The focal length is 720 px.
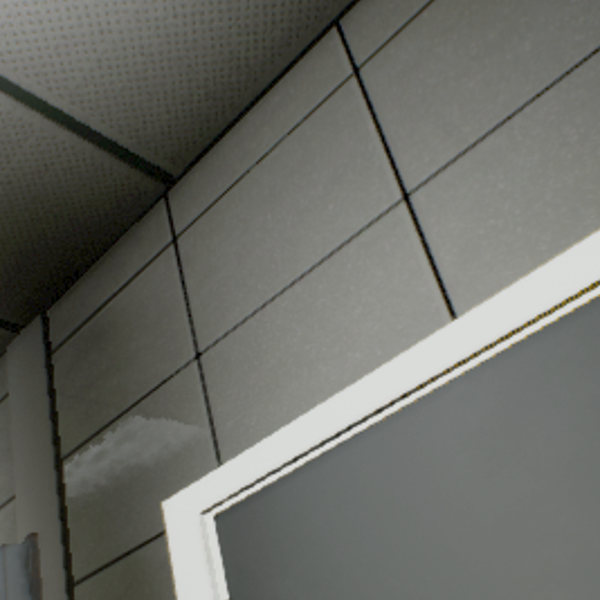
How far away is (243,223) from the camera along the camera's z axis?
2.34 metres

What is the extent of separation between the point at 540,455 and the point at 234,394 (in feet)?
3.12

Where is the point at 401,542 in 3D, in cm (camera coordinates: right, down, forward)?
(23, 56, 158)

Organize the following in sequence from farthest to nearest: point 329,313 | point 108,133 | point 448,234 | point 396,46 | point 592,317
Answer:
point 108,133
point 396,46
point 329,313
point 448,234
point 592,317

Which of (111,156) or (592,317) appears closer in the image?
(592,317)

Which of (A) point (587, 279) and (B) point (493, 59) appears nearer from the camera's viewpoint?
(A) point (587, 279)

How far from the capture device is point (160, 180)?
2.64 m

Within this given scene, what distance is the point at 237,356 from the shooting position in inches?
85.1

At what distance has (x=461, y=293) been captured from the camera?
5.66 feet

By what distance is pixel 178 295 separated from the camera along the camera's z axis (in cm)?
245

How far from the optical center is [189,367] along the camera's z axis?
229cm

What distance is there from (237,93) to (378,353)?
1.06 metres

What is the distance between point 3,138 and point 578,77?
5.41 feet

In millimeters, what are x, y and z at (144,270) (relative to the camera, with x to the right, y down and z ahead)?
(-563, -90, 2631)

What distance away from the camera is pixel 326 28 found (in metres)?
2.35

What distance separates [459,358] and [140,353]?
1.25 metres

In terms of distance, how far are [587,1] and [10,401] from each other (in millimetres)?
2448

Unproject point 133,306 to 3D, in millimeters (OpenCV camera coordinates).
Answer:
(-604, 38, 2610)

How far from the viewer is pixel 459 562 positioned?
147 cm

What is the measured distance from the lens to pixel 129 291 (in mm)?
2660

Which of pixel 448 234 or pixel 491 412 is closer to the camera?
pixel 491 412

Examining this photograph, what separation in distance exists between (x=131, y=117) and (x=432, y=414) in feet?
4.58

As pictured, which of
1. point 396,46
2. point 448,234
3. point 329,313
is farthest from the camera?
point 396,46
